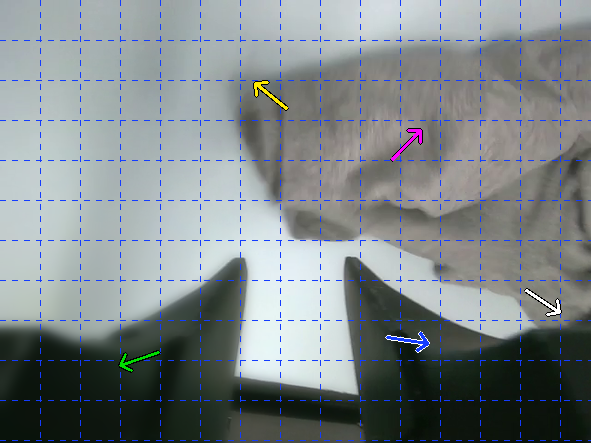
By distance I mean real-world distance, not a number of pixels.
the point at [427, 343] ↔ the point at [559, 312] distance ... 381 mm
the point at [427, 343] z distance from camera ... 65 mm
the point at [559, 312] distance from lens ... 356 mm
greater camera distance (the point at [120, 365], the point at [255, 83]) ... The point at [255, 83]
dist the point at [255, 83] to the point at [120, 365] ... 219 mm
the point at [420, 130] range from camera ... 241 mm
